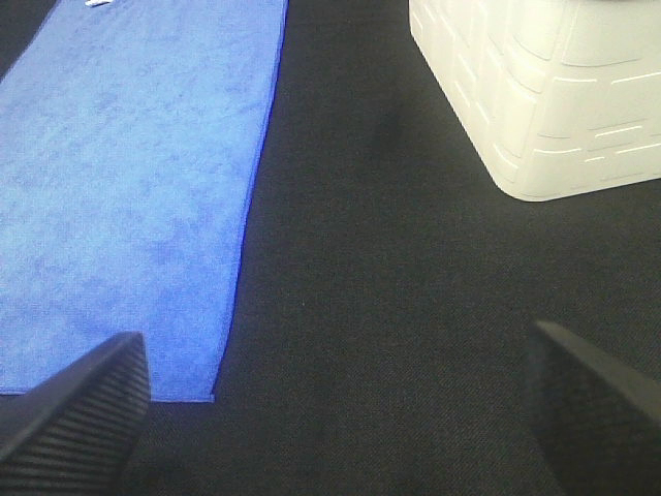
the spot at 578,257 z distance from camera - 16 inches
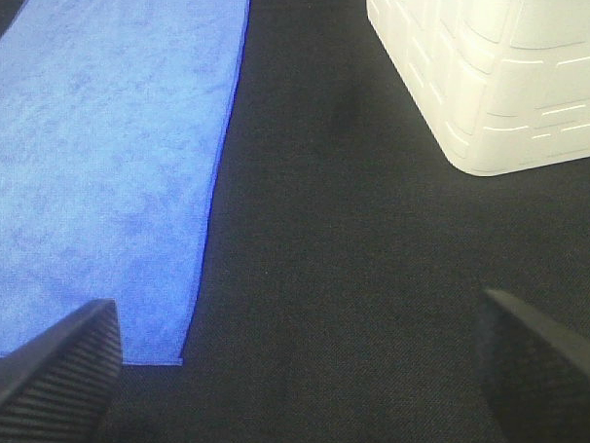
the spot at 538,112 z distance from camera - 15 inches
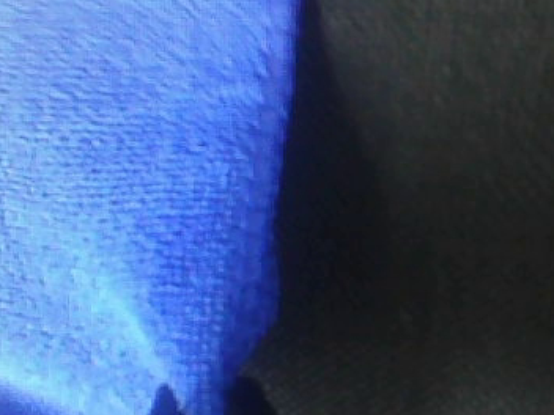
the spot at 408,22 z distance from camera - 5 inches
